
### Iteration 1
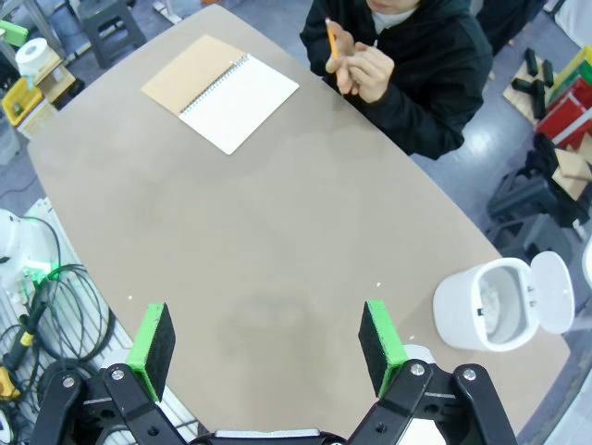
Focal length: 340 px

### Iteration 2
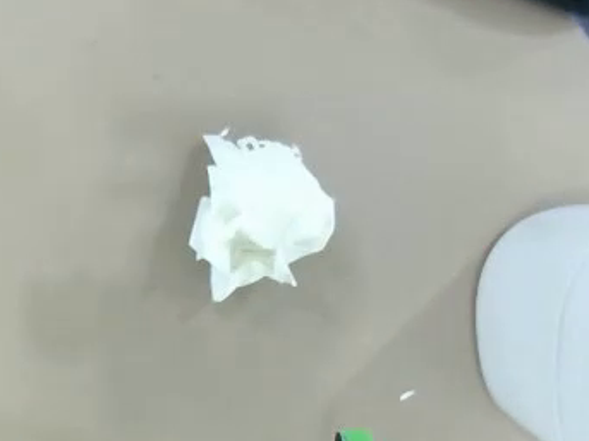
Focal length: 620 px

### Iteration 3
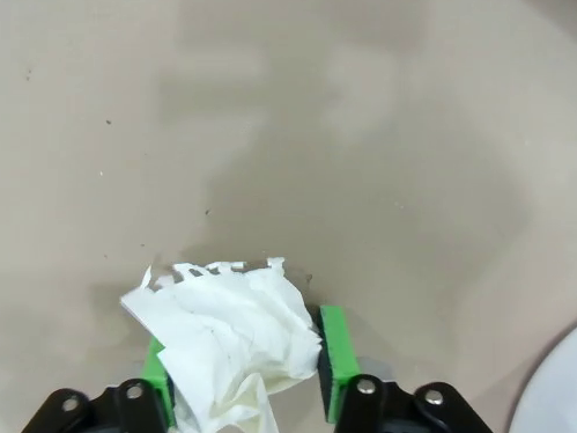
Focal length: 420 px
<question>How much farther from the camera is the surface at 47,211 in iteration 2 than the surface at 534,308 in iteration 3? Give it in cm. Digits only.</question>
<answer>15.3</answer>
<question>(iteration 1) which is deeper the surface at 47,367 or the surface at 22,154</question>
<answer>surface at 22,154</answer>
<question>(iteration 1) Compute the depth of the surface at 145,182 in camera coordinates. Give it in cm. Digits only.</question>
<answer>58.2</answer>
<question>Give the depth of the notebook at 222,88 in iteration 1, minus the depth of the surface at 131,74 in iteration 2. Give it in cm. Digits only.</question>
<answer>32.7</answer>
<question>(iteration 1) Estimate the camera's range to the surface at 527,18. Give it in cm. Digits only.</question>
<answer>120.9</answer>
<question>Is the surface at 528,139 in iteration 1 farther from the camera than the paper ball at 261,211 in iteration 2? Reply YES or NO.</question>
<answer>YES</answer>
